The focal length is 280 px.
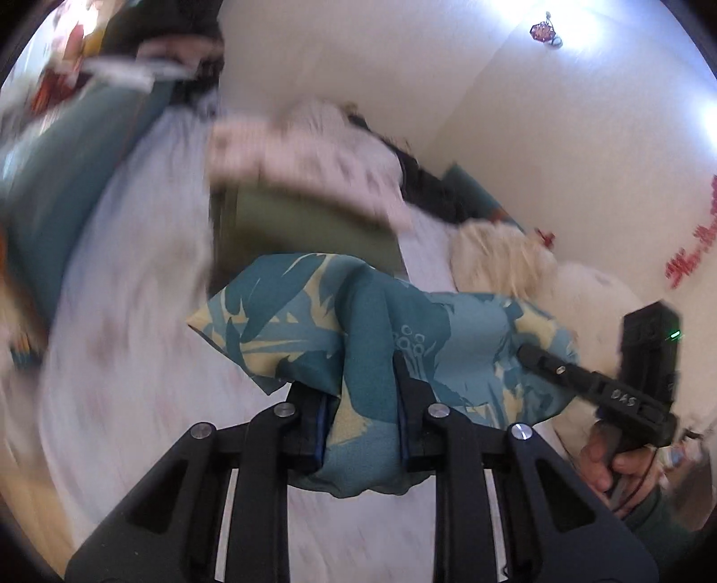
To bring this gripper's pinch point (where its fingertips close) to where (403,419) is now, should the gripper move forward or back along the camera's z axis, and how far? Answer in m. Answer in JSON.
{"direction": "back", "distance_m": 0.053}

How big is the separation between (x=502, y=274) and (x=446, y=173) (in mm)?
840

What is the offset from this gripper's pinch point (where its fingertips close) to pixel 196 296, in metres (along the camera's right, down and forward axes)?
(-0.263, -0.024, 0.263)

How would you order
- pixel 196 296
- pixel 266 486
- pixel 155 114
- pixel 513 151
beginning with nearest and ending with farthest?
pixel 266 486 → pixel 196 296 → pixel 155 114 → pixel 513 151

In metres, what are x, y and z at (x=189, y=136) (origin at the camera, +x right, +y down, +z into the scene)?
(-0.550, -0.498, 0.673)

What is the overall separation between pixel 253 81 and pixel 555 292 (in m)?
1.418

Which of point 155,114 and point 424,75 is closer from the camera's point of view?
point 155,114

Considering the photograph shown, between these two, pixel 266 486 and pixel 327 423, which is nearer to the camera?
pixel 266 486

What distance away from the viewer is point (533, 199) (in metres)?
1.011

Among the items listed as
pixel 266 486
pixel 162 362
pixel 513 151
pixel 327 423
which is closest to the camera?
pixel 266 486

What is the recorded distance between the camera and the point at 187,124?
711 millimetres

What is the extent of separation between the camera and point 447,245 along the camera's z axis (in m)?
1.034

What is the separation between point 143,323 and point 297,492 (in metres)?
0.322

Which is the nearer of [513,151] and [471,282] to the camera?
[471,282]

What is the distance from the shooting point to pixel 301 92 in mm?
1060

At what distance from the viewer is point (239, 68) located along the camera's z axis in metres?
0.836

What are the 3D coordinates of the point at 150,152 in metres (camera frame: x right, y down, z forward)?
(-0.574, -0.377, 0.530)

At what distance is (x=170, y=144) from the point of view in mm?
595

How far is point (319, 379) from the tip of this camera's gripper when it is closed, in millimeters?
44

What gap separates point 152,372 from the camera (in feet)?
0.929

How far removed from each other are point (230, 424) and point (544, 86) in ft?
5.492

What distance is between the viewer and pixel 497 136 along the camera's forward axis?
112.6 cm

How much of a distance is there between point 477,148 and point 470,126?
150mm

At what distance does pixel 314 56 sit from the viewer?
0.919 meters

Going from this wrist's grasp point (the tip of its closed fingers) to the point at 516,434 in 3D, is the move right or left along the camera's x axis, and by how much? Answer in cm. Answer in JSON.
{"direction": "right", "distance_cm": 4.8}

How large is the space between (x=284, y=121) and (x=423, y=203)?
73.3 centimetres

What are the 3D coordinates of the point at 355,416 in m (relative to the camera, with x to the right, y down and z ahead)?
(-0.001, 0.040, 0.080)
